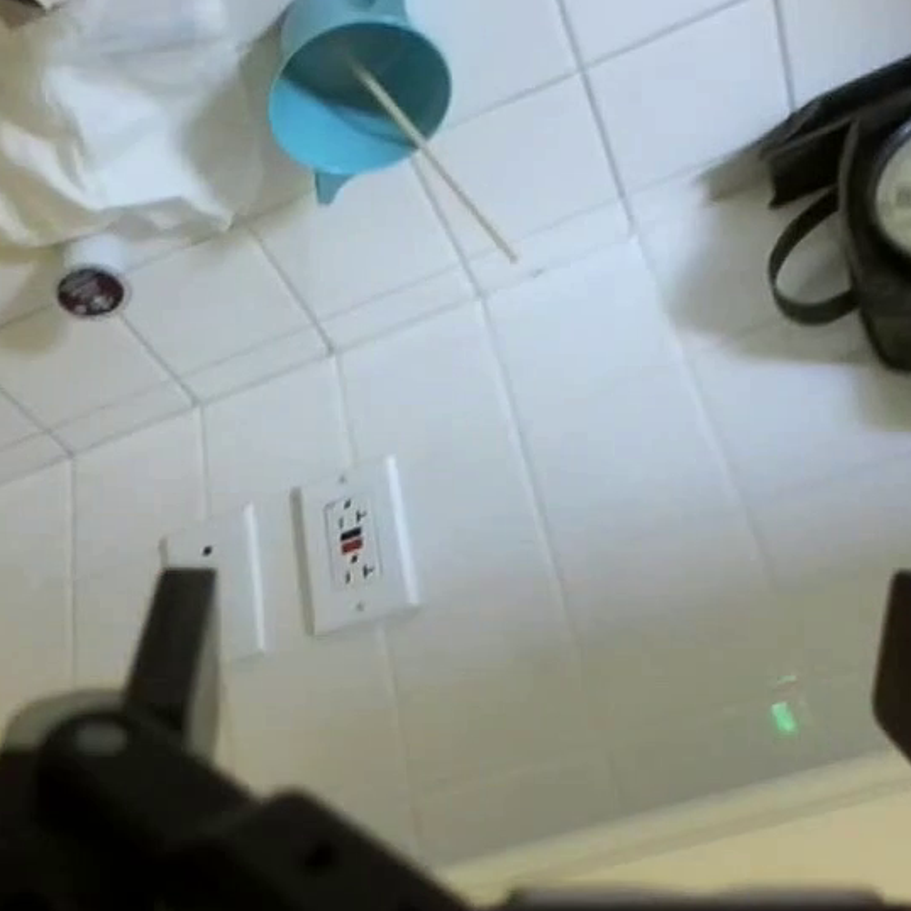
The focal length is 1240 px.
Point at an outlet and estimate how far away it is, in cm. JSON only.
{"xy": [358, 559], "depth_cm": 77.8}
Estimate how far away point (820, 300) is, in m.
0.74
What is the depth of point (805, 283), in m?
0.76
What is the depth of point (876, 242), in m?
0.72
